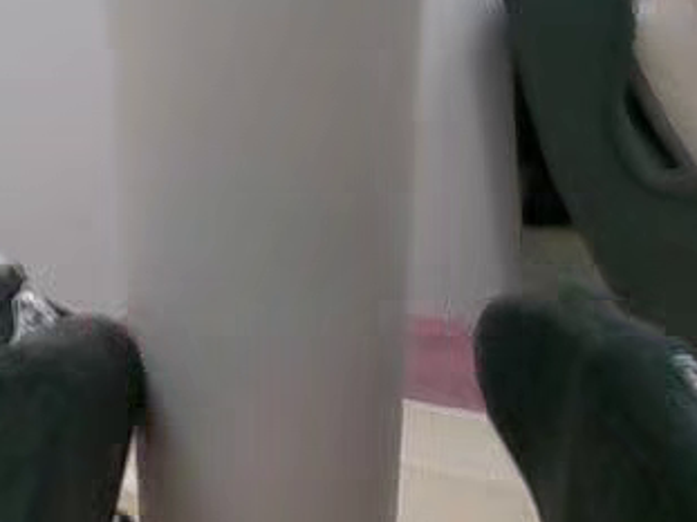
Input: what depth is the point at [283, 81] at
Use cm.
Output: 8.3
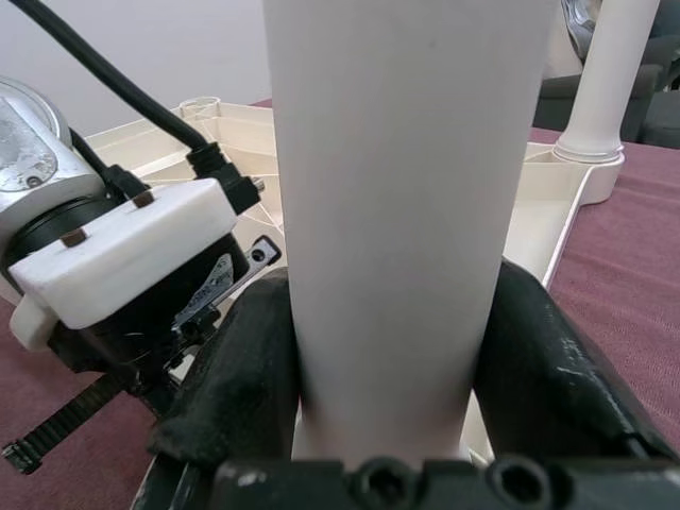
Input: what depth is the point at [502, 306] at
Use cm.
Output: 7.1
